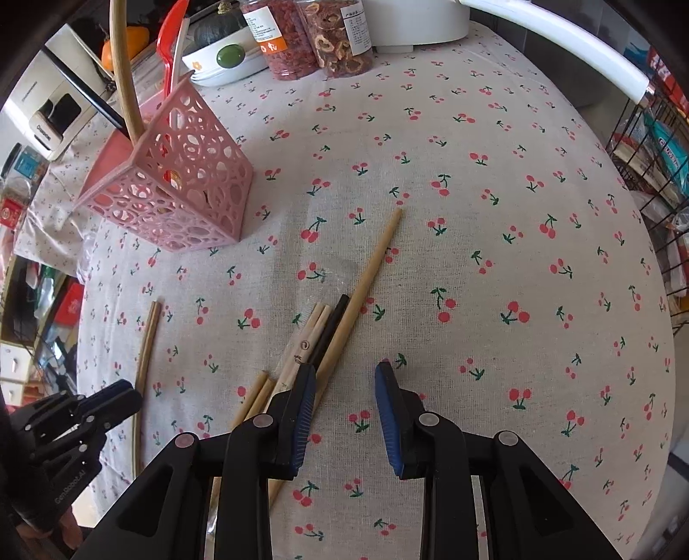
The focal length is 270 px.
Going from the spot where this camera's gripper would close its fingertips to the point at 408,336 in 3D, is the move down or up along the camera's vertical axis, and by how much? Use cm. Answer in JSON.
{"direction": "up", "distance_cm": 2.0}

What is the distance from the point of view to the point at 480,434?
4.30 inches

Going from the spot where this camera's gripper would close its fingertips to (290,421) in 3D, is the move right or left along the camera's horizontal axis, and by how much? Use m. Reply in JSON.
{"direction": "left", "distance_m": 0.018}

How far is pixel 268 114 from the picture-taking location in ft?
0.639

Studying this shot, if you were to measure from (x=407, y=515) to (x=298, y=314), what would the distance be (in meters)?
0.127

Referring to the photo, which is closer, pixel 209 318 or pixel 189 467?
pixel 189 467

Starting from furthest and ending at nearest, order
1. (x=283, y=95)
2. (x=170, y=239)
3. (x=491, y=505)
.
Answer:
(x=283, y=95)
(x=170, y=239)
(x=491, y=505)

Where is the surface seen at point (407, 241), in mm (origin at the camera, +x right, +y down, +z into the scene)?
(34, -34, 142)

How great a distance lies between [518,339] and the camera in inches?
4.60

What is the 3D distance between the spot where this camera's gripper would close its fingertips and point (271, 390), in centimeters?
4.4

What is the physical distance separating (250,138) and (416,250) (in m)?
0.177

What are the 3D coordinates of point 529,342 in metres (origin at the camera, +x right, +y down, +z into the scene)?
(0.096, 0.021, 0.115)

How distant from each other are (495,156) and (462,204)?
0.185 ft

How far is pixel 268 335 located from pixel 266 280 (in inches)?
1.31

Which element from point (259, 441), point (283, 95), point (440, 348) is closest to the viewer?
point (259, 441)

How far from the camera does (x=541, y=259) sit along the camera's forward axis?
0.404ft

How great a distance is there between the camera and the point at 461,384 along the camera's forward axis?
4.67 inches

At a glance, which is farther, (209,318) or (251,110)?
(251,110)

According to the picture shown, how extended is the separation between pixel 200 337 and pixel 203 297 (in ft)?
0.090

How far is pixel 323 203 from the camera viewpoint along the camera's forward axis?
0.521 feet

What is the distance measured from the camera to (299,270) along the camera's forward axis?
0.150 m

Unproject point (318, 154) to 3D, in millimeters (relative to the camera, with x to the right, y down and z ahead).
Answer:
(-20, -108, 170)

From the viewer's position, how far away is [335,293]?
14.3cm

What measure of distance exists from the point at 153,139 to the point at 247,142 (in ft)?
0.425

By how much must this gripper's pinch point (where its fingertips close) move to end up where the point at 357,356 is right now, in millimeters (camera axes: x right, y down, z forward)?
(4, -10, 3)

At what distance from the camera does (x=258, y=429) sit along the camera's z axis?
0.069 metres
